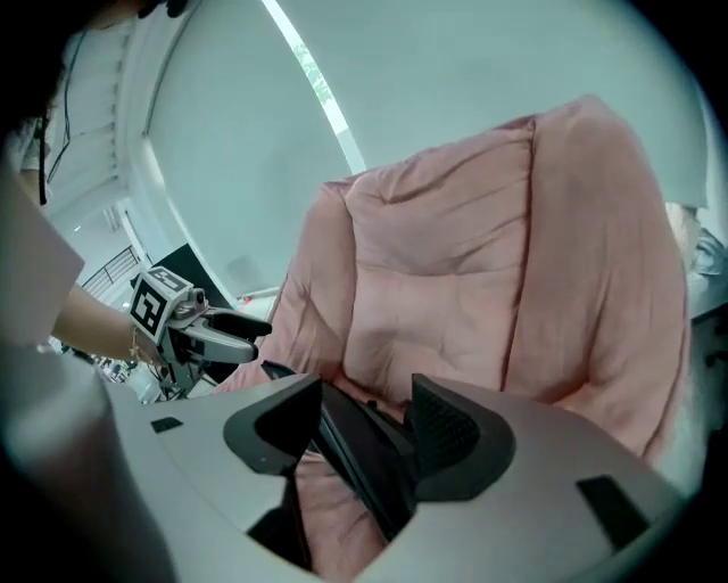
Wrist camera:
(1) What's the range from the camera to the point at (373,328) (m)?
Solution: approx. 0.375 meters
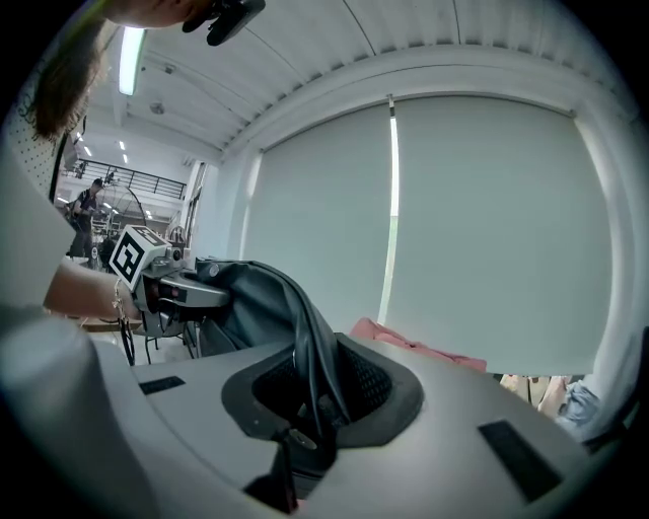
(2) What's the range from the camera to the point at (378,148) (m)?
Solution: approx. 0.936 meters
